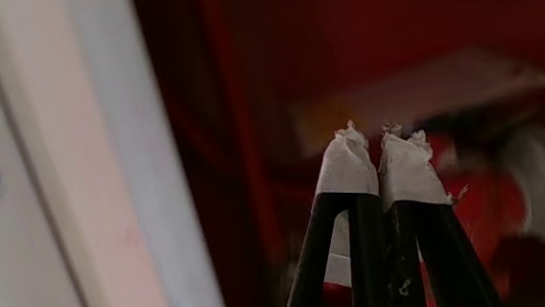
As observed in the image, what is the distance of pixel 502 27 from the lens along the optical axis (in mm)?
577

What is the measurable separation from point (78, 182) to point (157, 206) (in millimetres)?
229

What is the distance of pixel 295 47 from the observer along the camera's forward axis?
22.03 inches

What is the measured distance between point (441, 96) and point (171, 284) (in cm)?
24.8

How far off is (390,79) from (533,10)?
0.16 m

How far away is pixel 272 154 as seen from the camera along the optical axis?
0.58 metres

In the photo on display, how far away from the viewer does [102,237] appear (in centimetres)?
62.7

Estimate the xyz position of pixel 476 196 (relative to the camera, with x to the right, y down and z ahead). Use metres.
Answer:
(0.169, 0.035, 0.500)

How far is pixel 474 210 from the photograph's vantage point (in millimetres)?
501

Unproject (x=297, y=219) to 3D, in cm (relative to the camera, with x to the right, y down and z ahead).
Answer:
(2.3, 6.0, 56.1)

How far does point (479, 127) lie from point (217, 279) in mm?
277

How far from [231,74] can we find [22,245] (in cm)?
30.6

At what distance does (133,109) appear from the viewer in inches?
15.48

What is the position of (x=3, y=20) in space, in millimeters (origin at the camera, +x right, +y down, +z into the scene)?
(-238, -117, 572)

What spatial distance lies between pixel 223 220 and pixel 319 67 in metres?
0.16

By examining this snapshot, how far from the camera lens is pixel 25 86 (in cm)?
59.3

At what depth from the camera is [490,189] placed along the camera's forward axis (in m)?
0.51

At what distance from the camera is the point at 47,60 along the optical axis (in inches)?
22.79
